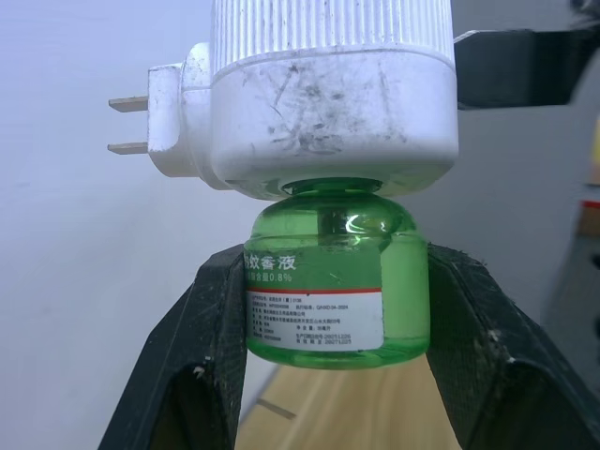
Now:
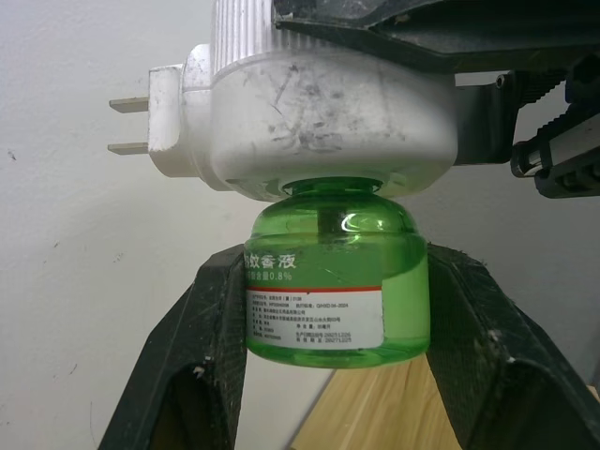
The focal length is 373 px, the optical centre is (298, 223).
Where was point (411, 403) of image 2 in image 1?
hidden
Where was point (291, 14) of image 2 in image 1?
moved
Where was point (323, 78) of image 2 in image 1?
moved
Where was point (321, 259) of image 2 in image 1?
moved
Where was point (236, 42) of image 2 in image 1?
moved
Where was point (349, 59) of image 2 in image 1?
moved
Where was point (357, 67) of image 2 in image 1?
moved
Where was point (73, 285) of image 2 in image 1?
[39, 231]
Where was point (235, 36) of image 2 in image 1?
moved
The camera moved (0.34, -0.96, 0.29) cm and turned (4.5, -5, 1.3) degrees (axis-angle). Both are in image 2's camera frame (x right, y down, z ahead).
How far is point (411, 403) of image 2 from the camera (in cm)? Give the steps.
Same point in image 1: hidden, so can't triangulate
Depth by eye: about 41.8 cm
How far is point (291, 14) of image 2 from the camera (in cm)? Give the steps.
Same point in image 1: it moved, so can't triangulate
Depth by eye: about 6.0 cm
